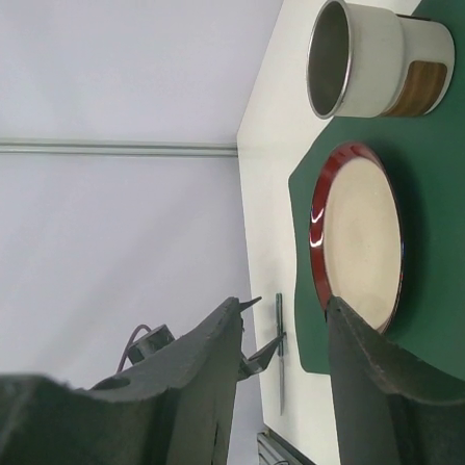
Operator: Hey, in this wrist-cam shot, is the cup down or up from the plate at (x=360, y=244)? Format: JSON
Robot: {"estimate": "up"}
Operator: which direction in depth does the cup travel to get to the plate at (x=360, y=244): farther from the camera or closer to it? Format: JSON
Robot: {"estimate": "farther"}
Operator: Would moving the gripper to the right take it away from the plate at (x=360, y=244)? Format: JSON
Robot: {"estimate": false}
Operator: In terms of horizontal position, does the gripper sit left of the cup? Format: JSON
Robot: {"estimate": true}
